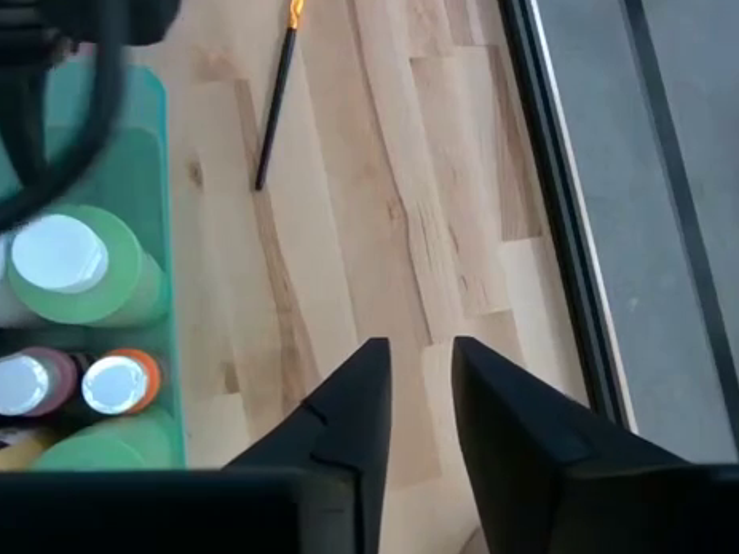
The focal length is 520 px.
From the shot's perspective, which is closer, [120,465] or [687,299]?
[120,465]

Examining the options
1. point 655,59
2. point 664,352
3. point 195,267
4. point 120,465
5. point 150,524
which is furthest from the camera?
point 655,59

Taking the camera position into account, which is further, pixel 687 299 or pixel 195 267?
pixel 687 299

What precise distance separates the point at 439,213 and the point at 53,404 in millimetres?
287

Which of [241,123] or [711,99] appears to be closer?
[241,123]

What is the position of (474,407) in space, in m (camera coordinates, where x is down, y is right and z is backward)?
(0.023, 0.018, -0.090)

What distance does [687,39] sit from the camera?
1.693 metres

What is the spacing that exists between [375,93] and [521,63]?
0.444 ft

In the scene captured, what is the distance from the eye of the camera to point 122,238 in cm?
22.2

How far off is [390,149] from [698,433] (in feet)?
5.048

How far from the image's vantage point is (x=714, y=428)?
4.947 feet

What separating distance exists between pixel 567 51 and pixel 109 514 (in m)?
1.764

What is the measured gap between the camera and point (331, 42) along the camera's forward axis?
40.8cm

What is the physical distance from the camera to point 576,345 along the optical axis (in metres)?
0.431

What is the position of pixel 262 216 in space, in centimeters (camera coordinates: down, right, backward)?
(-4.4, -7.6, -37.6)

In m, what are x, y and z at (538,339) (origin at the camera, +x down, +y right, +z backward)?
(0.051, 0.139, -0.423)

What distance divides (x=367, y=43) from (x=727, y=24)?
6.415 ft

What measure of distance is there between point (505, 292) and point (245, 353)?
208 millimetres

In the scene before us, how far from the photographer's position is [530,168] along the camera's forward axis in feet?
1.454

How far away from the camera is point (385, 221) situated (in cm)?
40.1

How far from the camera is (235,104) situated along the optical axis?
0.381 meters

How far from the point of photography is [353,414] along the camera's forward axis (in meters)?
0.072

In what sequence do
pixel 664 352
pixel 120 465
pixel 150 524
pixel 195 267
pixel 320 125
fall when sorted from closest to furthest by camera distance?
pixel 150 524 → pixel 120 465 → pixel 195 267 → pixel 320 125 → pixel 664 352
